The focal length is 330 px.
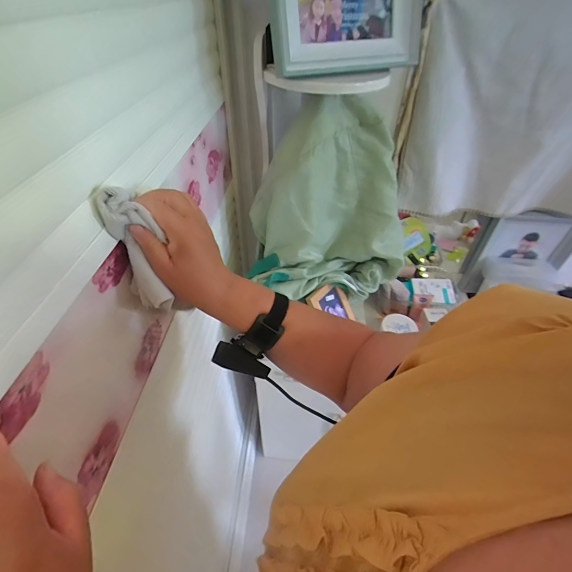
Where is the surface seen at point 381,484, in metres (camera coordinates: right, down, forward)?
(0.060, 0.125, 0.206)

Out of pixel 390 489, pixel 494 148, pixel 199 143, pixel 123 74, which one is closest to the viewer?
pixel 390 489

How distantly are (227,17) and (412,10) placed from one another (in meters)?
0.38

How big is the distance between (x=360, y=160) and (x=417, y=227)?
1.258ft

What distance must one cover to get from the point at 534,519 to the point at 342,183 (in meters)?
0.67

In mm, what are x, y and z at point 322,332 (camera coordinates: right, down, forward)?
(45, 57, 401)

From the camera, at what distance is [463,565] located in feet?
0.52

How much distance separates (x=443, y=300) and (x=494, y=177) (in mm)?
382

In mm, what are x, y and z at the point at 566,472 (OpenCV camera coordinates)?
(132, 88, 153)

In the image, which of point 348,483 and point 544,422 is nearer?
point 544,422

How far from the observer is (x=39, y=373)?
0.821 feet

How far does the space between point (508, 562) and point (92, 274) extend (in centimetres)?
35.4

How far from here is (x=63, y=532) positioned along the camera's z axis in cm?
20.7

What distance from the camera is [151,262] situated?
342 mm

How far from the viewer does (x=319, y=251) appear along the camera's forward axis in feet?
2.68

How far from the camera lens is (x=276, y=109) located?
83.6 cm

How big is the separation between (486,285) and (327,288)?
55.1 centimetres

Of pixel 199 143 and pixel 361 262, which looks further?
pixel 361 262

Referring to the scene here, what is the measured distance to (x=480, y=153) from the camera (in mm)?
879

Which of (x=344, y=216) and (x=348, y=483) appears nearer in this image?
(x=348, y=483)

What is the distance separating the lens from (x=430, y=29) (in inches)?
28.60

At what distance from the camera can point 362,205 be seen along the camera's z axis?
0.75 m

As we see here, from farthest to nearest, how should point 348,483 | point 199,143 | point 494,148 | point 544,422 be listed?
point 494,148 > point 199,143 > point 348,483 > point 544,422
